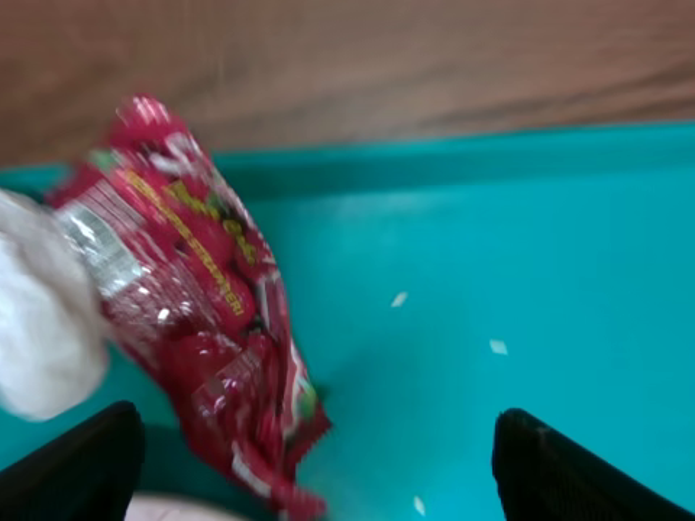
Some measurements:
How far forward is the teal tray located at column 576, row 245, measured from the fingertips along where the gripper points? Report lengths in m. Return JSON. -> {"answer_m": 0.101}
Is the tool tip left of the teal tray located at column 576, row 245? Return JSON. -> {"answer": true}
